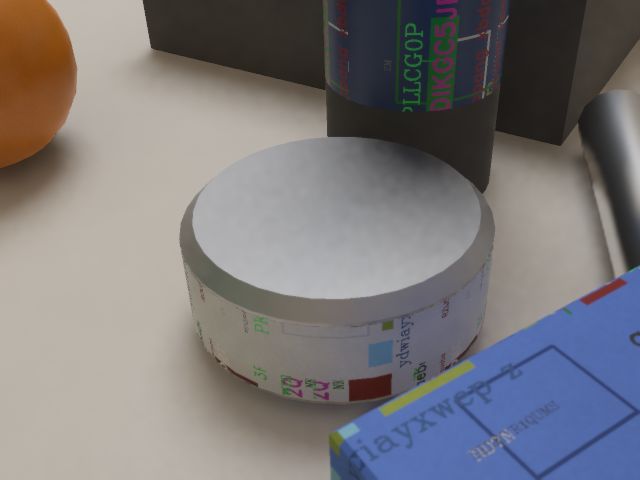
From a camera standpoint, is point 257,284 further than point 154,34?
No

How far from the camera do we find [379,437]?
0.304 feet

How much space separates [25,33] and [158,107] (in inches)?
3.21

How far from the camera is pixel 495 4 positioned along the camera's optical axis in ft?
0.731

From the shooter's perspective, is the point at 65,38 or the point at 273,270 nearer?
the point at 273,270

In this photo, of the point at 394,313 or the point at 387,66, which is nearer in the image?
the point at 394,313

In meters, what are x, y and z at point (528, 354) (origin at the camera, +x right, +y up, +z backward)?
(0.029, -0.016, -0.103)

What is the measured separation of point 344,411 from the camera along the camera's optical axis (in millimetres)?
189

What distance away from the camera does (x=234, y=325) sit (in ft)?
0.596

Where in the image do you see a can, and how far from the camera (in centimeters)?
[338, 268], 18.0 centimeters

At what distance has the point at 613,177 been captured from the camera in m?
0.233

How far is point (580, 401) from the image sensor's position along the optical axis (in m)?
0.096

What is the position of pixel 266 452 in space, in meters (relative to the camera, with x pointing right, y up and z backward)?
(-0.013, -0.051, -0.180)

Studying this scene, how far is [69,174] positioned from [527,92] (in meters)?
0.179

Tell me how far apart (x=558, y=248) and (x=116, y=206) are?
153 mm

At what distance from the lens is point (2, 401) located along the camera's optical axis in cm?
19.6

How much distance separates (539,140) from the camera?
0.296 m

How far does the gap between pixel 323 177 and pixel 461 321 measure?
0.058 metres
